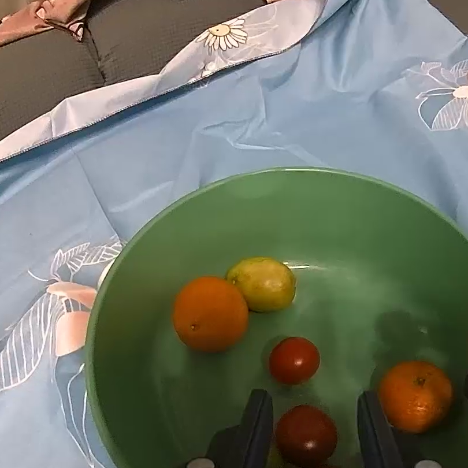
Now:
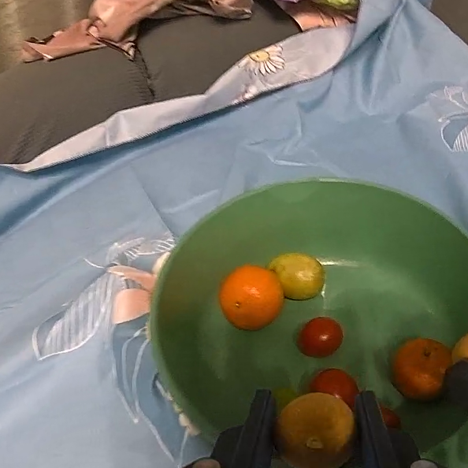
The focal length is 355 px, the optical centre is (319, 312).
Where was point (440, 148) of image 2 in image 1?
[418, 128]
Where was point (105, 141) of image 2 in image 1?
[51, 132]
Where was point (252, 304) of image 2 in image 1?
[211, 324]
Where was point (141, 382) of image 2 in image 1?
[90, 425]
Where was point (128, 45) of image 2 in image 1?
[77, 25]
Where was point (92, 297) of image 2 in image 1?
[32, 323]
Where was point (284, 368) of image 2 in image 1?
hidden
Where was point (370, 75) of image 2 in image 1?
[340, 49]
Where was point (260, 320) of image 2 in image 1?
[222, 342]
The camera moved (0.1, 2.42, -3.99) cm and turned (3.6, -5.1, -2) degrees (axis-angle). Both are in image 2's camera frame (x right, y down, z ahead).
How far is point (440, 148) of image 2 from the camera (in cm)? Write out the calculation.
In image 1: (418, 128)
Lens distortion: too large to triangulate
Depth by eye ≈ 45.5 cm
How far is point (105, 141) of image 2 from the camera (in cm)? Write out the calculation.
In image 1: (51, 132)
Lens distortion: too large to triangulate
Depth by eye ≈ 37.6 cm
